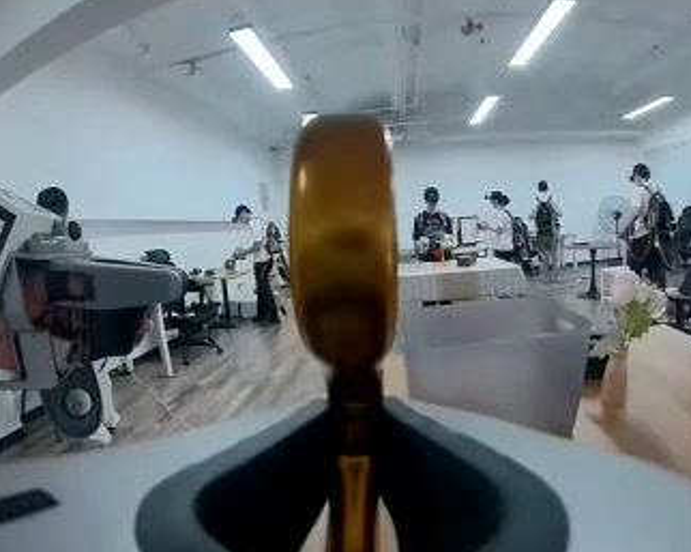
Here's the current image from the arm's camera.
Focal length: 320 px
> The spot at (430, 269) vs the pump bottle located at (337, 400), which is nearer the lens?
pump bottle not visible
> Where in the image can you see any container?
(501, 361)
